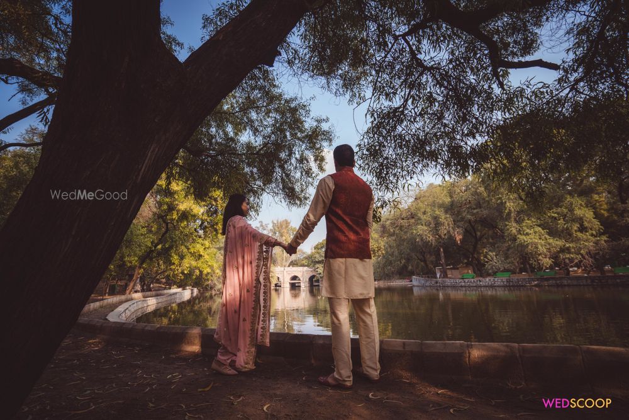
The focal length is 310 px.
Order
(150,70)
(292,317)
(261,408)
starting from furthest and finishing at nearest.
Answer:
(292,317) > (261,408) > (150,70)

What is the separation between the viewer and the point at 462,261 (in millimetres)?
33562

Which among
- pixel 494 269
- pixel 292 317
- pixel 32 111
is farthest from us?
pixel 494 269

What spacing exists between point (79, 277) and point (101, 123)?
639mm

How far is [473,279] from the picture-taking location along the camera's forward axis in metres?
25.4

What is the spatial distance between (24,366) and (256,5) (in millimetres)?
2174

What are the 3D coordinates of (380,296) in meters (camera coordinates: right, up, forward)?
(4.61, -5.99, 21.81)

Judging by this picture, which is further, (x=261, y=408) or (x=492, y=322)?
(x=492, y=322)

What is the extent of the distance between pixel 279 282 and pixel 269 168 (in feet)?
184

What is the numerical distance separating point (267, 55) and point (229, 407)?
2334 millimetres

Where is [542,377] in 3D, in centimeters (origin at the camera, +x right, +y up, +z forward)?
(165, -121, 227)

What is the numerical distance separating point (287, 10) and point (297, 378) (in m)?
2.78

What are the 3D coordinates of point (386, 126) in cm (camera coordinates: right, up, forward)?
(99, 115, 433)

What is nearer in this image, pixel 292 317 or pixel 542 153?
pixel 542 153

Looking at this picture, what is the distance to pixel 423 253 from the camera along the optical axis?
32.8m

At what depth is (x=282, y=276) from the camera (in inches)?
2208

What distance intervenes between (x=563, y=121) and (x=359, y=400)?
3.95m

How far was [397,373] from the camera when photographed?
8.70 feet

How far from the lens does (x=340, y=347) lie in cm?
243

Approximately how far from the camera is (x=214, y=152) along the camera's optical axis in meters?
6.00

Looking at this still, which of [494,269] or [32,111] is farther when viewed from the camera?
[494,269]

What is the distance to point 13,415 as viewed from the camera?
1.17m

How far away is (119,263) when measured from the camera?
16047 millimetres
